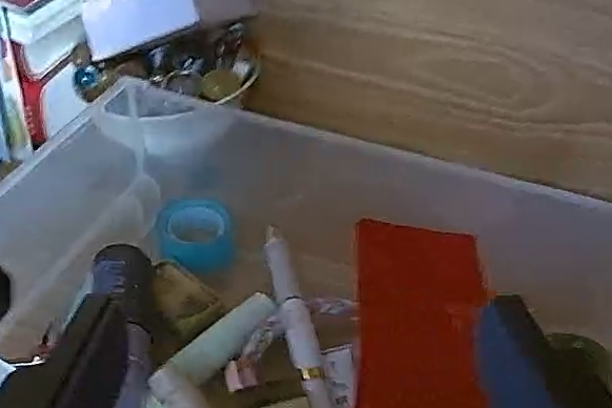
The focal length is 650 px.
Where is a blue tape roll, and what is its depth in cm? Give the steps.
Pixel: (195, 231)
Endpoints: (155, 238), (235, 238)
Apparent size = 235 - 155 = 80 px
Real size ≈ 3.8 cm
Distance from the camera = focal length × real size / apparent size = 650 × 3.8 / 80 = 30.9 cm
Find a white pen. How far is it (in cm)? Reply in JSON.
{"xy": [305, 342], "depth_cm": 24.5}
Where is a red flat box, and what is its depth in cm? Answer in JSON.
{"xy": [422, 375], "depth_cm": 20.1}
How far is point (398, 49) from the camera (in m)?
0.365
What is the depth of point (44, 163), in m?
0.258
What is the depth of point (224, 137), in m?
0.298
